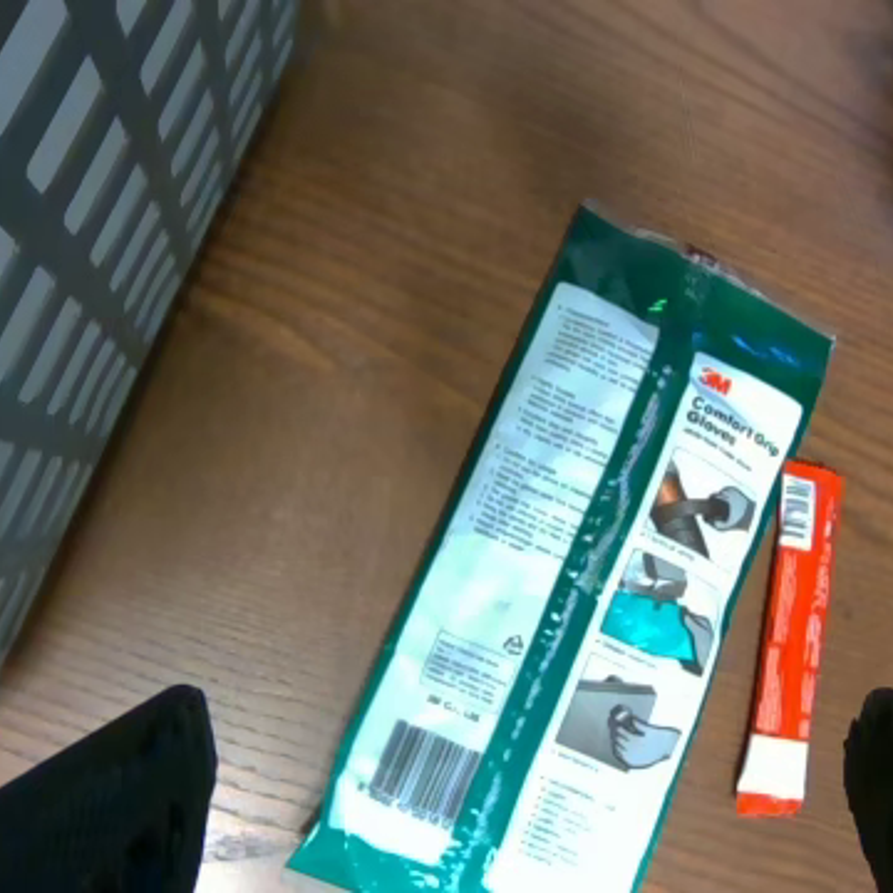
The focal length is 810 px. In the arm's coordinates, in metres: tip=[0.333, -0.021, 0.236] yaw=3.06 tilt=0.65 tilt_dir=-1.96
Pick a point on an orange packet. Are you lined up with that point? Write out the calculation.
Orange packet: at (812, 484)
Going straight down, the gripper lands at: (386, 619)
Gap right in the image ~ 0.192 m
Gap up in the image ~ 0.061 m
Image right, in the arm's axes = (cos(yaw), sin(yaw)) = (cos(3.06), sin(3.06)) = (-0.997, 0.082)
Image up, in the arm's axes = (-sin(yaw), cos(yaw)) = (-0.082, -0.997)
Move = gap right * image right + gap up * image up = 0.192 * (-0.997, 0.082) + 0.061 * (-0.082, -0.997) = (-0.196, -0.045) m
Goal = tip + move = (0.333, -0.021) + (-0.196, -0.045) = (0.137, -0.066) m
Distance to move = sqrt((-0.196)**2 + (-0.045)**2) = 0.201 m
Lined up (within 0.02 m)? 0.201 >= 0.02, so no
